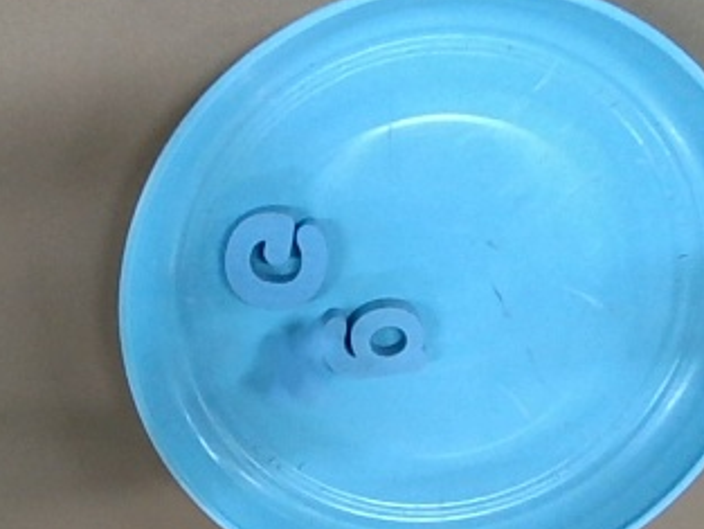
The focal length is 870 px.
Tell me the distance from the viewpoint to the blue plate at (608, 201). Approx. 0.275m
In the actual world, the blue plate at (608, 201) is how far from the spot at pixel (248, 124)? Approx. 0.114m
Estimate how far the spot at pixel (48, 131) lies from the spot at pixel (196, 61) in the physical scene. Approx. 0.049m
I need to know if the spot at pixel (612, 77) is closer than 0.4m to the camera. Yes
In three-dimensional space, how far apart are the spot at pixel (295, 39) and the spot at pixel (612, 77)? Approx. 0.093m
